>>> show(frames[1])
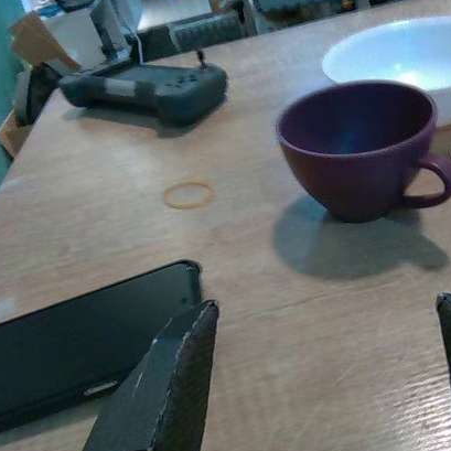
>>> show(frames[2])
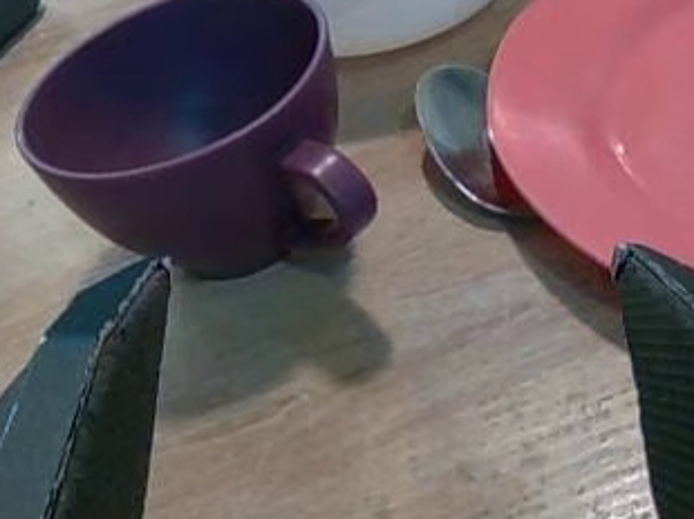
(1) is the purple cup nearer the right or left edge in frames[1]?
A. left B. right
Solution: B.
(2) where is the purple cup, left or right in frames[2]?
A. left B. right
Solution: A.
